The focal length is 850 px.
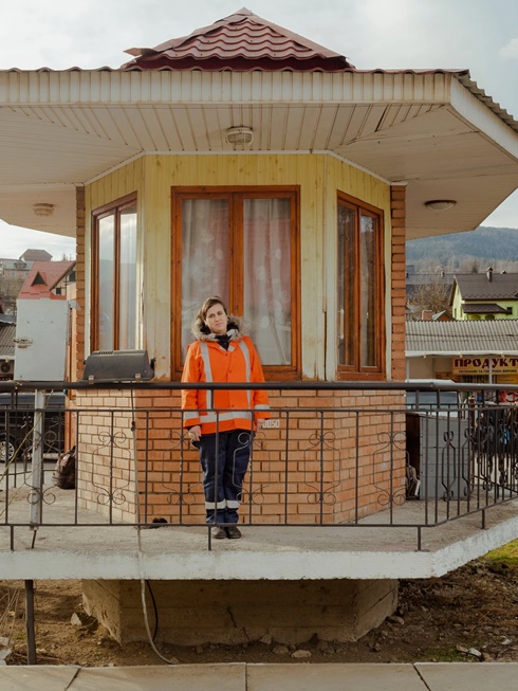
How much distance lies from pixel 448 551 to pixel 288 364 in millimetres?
2128

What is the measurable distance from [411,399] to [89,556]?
10520 millimetres

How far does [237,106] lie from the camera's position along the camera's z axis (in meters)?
6.05

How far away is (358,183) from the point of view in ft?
25.0

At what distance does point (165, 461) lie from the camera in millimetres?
6761

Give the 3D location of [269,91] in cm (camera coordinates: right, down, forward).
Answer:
(7, -175, 597)

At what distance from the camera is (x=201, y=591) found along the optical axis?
6.59m

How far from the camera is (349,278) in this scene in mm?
7533

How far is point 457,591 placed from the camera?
338 inches

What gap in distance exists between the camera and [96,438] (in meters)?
7.41

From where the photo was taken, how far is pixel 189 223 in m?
7.13

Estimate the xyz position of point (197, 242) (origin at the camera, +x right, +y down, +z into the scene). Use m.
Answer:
(-0.52, -0.86, 7.13)

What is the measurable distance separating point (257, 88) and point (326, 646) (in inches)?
166

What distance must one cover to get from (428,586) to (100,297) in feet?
14.7

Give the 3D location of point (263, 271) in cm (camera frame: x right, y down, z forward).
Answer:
(4, -62, 715)

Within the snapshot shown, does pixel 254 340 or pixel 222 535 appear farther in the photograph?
pixel 254 340

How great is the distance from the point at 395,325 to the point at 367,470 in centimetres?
165

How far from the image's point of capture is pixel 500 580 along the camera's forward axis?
9001 mm

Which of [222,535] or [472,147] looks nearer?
[222,535]

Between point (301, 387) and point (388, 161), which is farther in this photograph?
point (388, 161)

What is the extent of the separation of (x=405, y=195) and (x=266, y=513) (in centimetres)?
363
